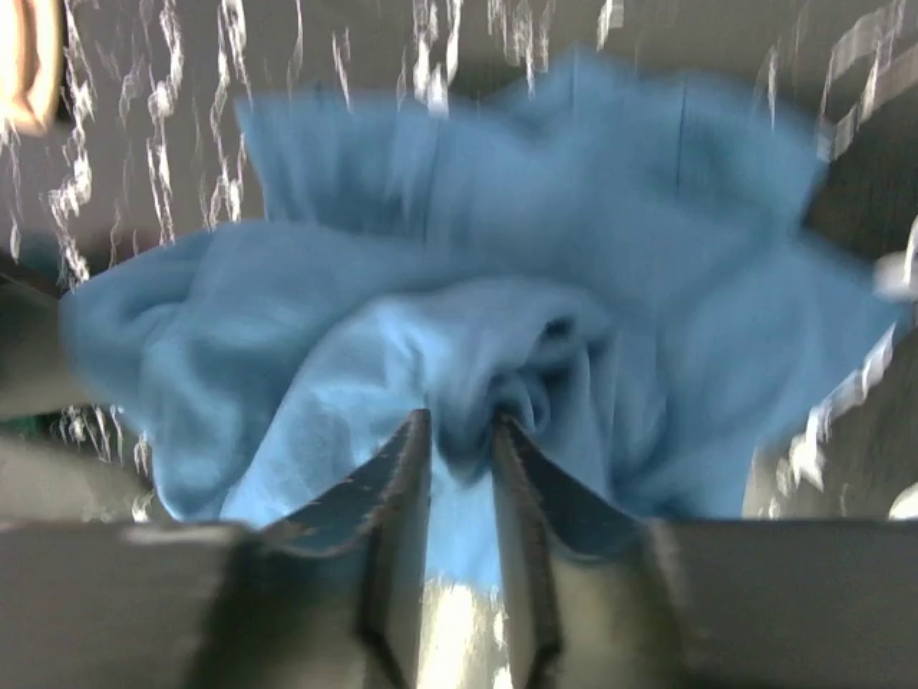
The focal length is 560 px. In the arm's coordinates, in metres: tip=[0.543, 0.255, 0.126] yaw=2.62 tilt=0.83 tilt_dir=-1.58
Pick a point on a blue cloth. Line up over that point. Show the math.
Blue cloth: at (581, 257)
Where the gripper would land: (458, 423)
Offset right in the image: about 0.006 m
Offset up in the image: about 0.042 m
Image right, in the arm's axes = (cos(yaw), sin(yaw)) = (cos(2.62), sin(2.62)) = (-0.867, 0.498)
Image up, in the arm's axes = (-sin(yaw), cos(yaw)) = (-0.498, -0.867)
Move = offset right * image right + offset up * image up = 0.006 * (-0.867, 0.498) + 0.042 * (-0.498, -0.867) = (-0.026, -0.033) m
Goal = tip + move = (0.543, 0.255) + (-0.026, -0.033) = (0.517, 0.222) m
Length of the move = sqrt((-0.026)^2 + (-0.033)^2) = 0.042 m
Already lined up (within 0.02 m)? 0.042 >= 0.02, so no
